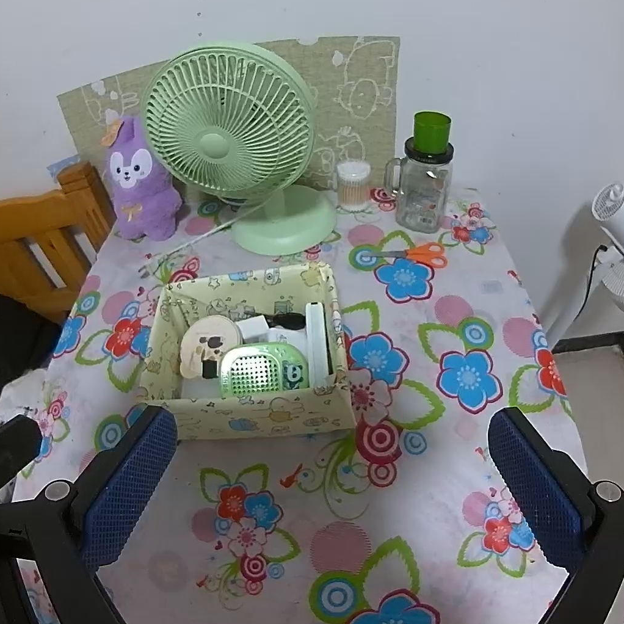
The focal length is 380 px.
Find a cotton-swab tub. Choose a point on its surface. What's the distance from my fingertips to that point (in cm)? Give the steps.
Where the fingertips would meet: pixel (334, 406), depth: about 12.9 cm
Cotton-swab tub: pixel (355, 185), depth: about 58.1 cm
Ahead = object depth - fingertip depth = 58.1 - 12.9 = 45.2 cm
Right of the fingertips: about 3.6 cm
Down from the fingertips: about -22.5 cm
Straight-line distance = sqrt(ahead^2 + right^2 + down^2) = sqrt(45.2^2 + 3.6^2 + (-22.5)^2) = 50.6 cm
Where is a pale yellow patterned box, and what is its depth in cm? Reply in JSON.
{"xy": [250, 414], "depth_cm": 32.0}
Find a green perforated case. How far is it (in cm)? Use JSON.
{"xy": [262, 371], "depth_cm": 37.1}
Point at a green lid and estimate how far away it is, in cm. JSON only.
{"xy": [431, 134], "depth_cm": 45.8}
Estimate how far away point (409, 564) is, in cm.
28.7
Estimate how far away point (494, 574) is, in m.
0.268
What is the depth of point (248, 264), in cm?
55.4
